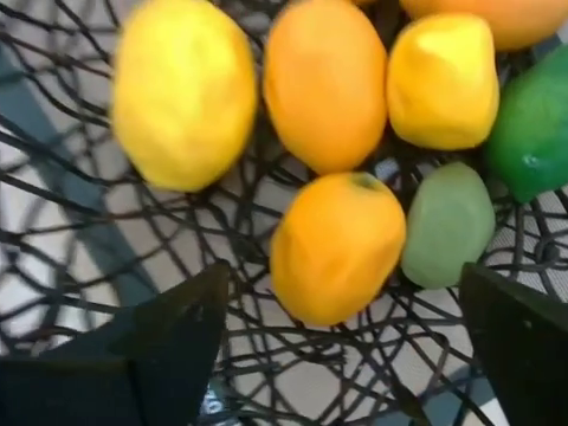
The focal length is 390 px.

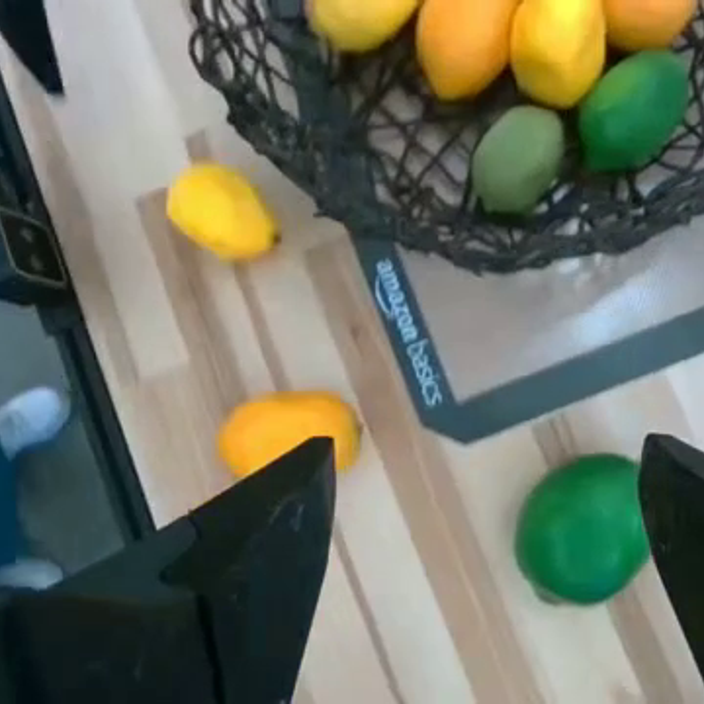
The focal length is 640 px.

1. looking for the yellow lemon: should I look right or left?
Right
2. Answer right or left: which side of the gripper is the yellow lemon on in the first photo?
Right
